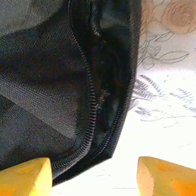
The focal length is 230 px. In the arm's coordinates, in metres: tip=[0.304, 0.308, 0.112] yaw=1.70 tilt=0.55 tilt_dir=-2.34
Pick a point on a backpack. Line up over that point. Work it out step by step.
Backpack: pixel (6, 56)
Where the gripper would land: (136, 121)
Error right in the image ≈ -0.062 m
Error up in the image ≈ 0.049 m
Image right, in the arm's axes = (cos(yaw), sin(yaw)) = (cos(1.70), sin(1.70)) = (-0.129, 0.992)
Image up, in the arm's axes = (-sin(yaw), cos(yaw)) = (-0.992, -0.129)
Move = error right × image right + error up × image up = -0.062 × (-0.129, 0.992) + 0.049 × (-0.992, -0.129) = (-0.041, -0.068) m
Target = tip + move = (0.304, 0.308) + (-0.041, -0.068) = (0.263, 0.240) m
Length of the move = √((-0.041)² + (-0.068)²) = 0.079 m
Lined up before moving (within 0.02 m)? 0.079 ≥ 0.02, so no
